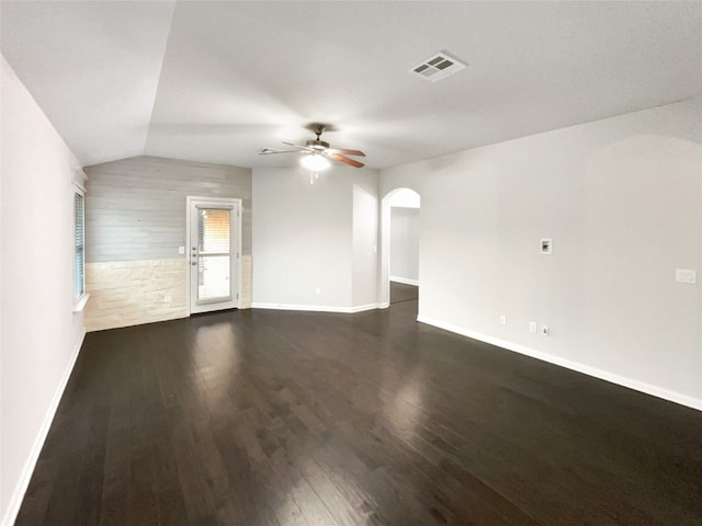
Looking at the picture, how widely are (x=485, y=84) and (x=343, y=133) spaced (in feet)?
5.59

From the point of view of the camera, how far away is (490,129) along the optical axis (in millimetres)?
3777

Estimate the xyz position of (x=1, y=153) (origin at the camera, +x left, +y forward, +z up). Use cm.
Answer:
(178, 171, 56)

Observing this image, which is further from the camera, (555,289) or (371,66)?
(555,289)

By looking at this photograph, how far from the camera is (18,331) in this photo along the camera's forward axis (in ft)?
6.34

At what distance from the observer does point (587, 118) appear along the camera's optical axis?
11.1 feet

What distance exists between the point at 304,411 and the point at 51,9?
287 cm

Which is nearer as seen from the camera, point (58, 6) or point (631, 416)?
point (58, 6)

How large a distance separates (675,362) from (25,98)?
543 centimetres

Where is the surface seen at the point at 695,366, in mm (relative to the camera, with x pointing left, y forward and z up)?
(-3010, 2932, -904)

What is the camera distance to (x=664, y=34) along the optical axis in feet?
6.45

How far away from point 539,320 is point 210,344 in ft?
13.7

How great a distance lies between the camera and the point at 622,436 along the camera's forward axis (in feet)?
8.25

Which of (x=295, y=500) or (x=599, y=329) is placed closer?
(x=295, y=500)

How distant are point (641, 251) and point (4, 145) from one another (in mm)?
4840

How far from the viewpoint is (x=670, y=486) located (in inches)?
79.2

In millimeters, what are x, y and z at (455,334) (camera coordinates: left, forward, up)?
(-1551, 4977, -1064)

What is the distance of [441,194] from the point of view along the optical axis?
5.18 m

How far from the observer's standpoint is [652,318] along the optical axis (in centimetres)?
316

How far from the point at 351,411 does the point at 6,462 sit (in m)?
2.09

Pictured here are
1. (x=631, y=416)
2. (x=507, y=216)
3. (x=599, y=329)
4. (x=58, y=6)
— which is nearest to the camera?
(x=58, y=6)

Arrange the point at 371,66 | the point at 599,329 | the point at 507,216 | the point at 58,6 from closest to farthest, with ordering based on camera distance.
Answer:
the point at 58,6 < the point at 371,66 < the point at 599,329 < the point at 507,216

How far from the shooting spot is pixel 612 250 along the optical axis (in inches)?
134
